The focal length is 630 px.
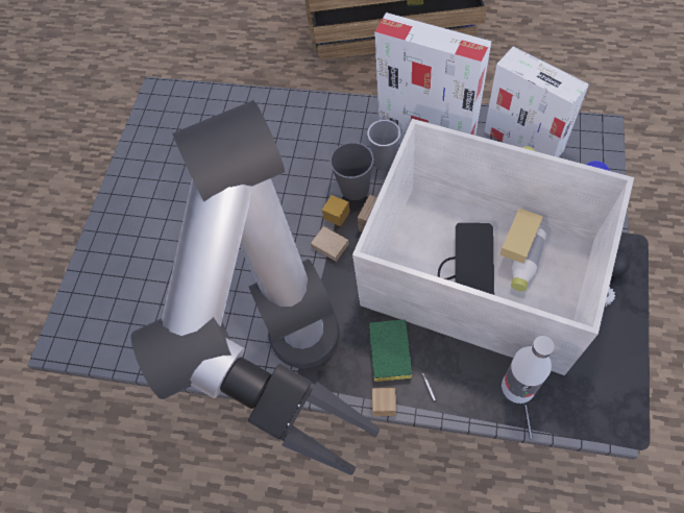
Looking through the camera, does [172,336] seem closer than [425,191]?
Yes

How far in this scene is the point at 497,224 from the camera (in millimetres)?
1293

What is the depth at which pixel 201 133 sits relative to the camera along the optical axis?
77.4 centimetres

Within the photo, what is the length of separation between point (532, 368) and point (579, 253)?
0.363m

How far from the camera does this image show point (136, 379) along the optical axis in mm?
1212

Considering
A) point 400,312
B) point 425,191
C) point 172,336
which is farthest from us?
point 425,191

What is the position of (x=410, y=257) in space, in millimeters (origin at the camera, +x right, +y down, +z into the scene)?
(139, 1, 1276)

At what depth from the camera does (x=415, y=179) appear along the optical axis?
51.94 inches

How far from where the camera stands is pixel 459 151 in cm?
117.9

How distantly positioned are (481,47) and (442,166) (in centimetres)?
23.9

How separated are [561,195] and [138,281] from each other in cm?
85.7

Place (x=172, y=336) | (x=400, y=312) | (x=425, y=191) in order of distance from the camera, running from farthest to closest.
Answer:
(x=425, y=191) → (x=400, y=312) → (x=172, y=336)

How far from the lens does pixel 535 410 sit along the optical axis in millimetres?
1123

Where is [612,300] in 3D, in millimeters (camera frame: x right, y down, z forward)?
(515, 84, 1193)

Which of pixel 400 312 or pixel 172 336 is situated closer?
pixel 172 336

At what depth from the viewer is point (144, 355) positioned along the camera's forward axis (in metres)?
0.826

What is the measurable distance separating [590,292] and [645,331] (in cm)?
17.7

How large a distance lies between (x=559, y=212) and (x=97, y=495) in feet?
5.209

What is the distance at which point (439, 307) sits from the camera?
1095mm

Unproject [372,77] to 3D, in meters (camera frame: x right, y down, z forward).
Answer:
(0.128, -0.741, 2.598)

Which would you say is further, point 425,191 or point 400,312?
point 425,191

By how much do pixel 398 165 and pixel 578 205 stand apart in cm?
35.3

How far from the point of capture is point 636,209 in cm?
222.4
